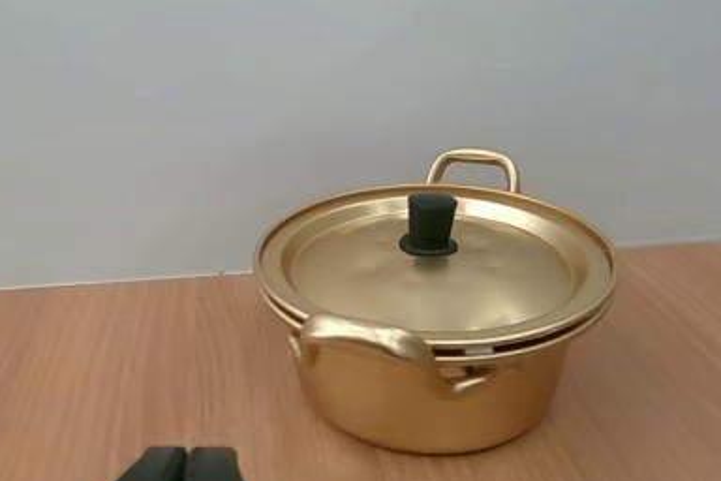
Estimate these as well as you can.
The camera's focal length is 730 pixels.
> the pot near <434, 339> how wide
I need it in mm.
It measures about 164 mm.
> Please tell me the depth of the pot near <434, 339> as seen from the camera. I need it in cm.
Maybe 28.8 cm.
